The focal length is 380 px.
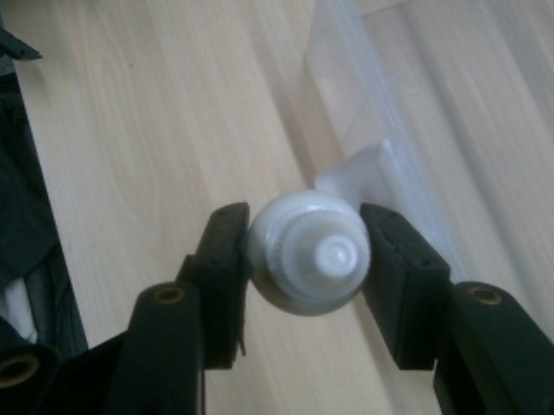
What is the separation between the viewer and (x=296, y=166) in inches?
11.04

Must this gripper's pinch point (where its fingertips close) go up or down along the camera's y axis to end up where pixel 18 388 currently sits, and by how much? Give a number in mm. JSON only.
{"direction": "down", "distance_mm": 19}

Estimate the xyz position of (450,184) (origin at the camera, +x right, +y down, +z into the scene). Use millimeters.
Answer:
(130, -18, 284)

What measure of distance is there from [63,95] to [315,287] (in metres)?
0.28

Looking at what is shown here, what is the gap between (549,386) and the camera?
50 millimetres

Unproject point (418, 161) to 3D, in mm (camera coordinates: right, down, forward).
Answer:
(106, -35, 285)

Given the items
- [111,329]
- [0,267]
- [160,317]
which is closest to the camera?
[160,317]

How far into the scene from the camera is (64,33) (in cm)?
28.7

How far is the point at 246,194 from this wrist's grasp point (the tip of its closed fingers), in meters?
0.17

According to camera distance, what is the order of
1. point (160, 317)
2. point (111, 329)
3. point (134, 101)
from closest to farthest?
point (160, 317) < point (111, 329) < point (134, 101)

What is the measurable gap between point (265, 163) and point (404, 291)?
21.3cm

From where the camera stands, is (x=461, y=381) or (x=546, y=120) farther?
(x=546, y=120)

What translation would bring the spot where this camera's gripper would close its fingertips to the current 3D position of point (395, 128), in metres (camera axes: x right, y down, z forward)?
(0.052, -0.045, 0.072)

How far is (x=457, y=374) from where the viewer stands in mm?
68

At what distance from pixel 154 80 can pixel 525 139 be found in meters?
0.29

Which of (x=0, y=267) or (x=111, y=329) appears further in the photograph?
(x=0, y=267)

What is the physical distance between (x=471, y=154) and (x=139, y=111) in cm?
25.4

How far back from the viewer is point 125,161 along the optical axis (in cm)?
27.5

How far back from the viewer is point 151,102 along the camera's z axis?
0.28 m

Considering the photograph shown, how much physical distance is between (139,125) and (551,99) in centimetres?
31.9

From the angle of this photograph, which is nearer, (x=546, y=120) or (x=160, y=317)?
(x=160, y=317)

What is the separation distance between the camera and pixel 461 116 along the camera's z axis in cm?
29.2

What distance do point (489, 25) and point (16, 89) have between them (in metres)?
0.49

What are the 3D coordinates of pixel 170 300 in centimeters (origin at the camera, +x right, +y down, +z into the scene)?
(-2.0, 1.7, 7.0)

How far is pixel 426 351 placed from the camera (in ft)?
0.25

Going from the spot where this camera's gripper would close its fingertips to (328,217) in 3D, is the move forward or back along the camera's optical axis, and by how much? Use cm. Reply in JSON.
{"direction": "back", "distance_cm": 3.1}

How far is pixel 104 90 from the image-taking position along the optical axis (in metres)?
0.28
